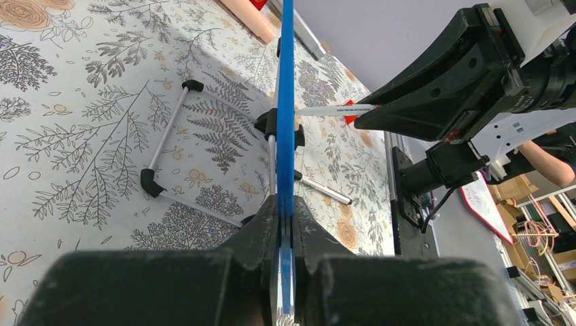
Query: In 3D, how far are the fingertips from the marker at (358, 109)?
(1) 32.5 centimetres (2) 15.6 centimetres (3) 67.6 centimetres
Result: 2
